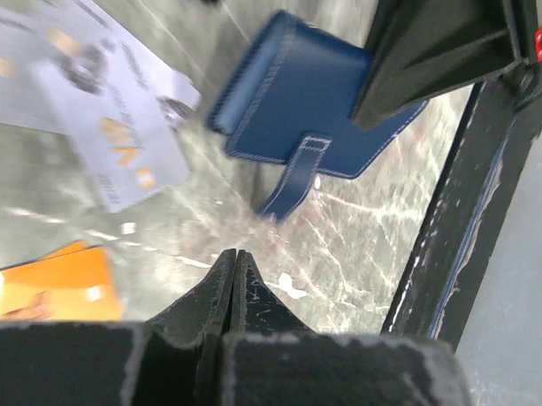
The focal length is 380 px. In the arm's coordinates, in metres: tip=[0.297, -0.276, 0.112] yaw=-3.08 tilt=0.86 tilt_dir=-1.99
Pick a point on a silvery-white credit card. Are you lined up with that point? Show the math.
Silvery-white credit card: pixel (100, 97)
Spot straight below the gripper: (166, 219)
Error right in the image: about -0.037 m
Error up in the image: about 0.071 m
Image right, in the arm's axes = (cos(yaw), sin(yaw)) = (cos(-3.08), sin(-3.08)) = (-0.998, -0.062)
Image up, in the arm's axes = (-sin(yaw), cos(yaw)) = (0.062, -0.998)
Move = error right * image right + error up * image up = -0.037 * (-0.998, -0.062) + 0.071 * (0.062, -0.998) = (0.041, -0.069) m
Goal = tip + move = (0.297, -0.276) + (0.041, -0.069) = (0.338, -0.345) m
Distance to move = sqrt(0.041^2 + (-0.069)^2) = 0.080 m
Lined up (within 0.02 m)? 0.080 >= 0.02, so no
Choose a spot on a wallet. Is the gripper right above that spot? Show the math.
Wallet: pixel (282, 108)
Spot straight below the gripper: (166, 219)
Error right in the image: about 0.044 m
Error up in the image: about 0.064 m
Image right, in the arm's axes = (cos(yaw), sin(yaw)) = (cos(-3.08), sin(-3.08)) = (-0.998, -0.062)
Image up, in the arm's axes = (-sin(yaw), cos(yaw)) = (0.062, -0.998)
Move = error right * image right + error up * image up = 0.044 * (-0.998, -0.062) + 0.064 * (0.062, -0.998) = (-0.040, -0.067) m
Goal = tip + move = (0.297, -0.276) + (-0.040, -0.067) = (0.257, -0.343) m
Distance to move = sqrt((-0.040)^2 + (-0.067)^2) = 0.078 m
Lined up (within 0.02 m)? 0.078 >= 0.02, so no
